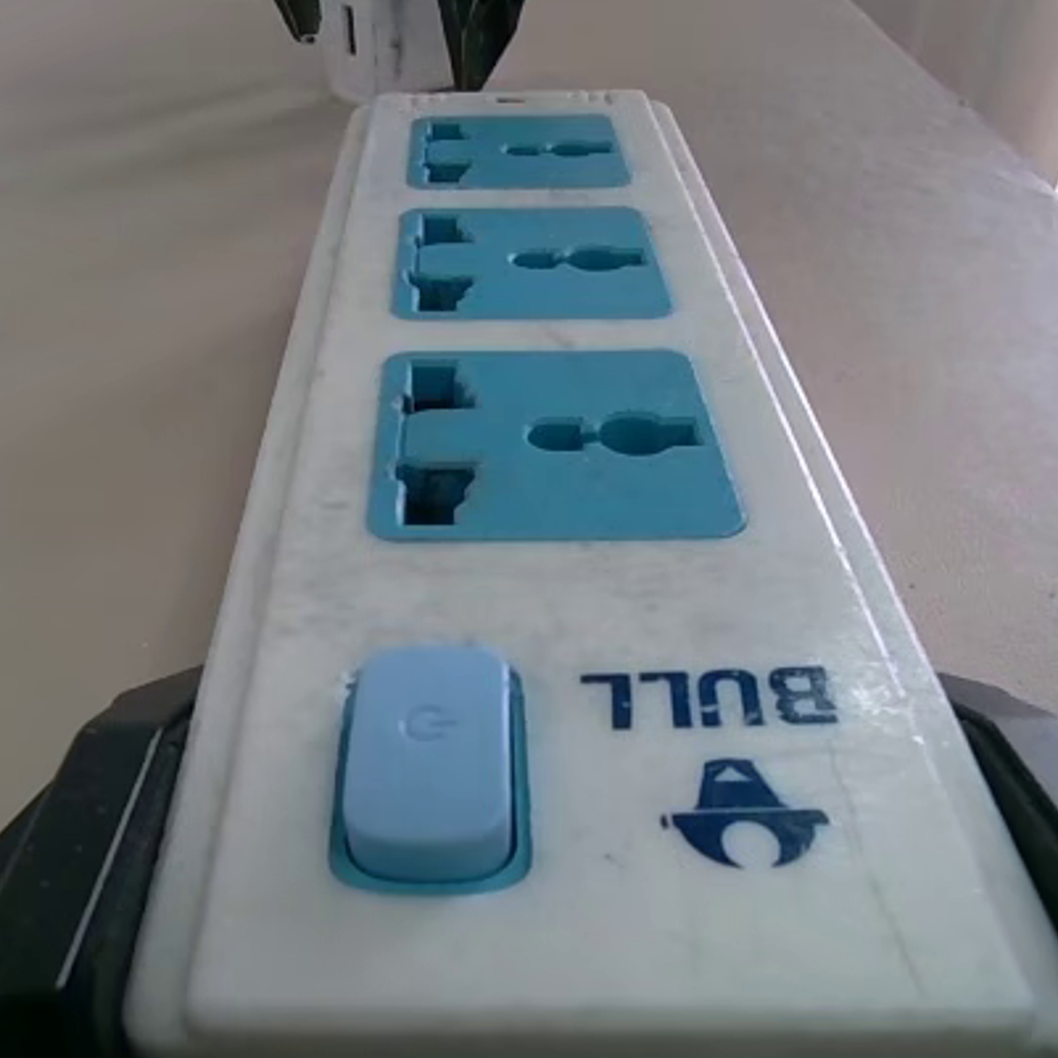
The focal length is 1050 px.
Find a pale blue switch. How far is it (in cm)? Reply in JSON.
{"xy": [431, 726], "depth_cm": 6.8}
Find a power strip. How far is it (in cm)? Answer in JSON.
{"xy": [589, 885], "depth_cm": 6.3}
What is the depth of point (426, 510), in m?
0.096
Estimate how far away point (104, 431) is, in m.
0.164
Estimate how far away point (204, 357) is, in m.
0.180
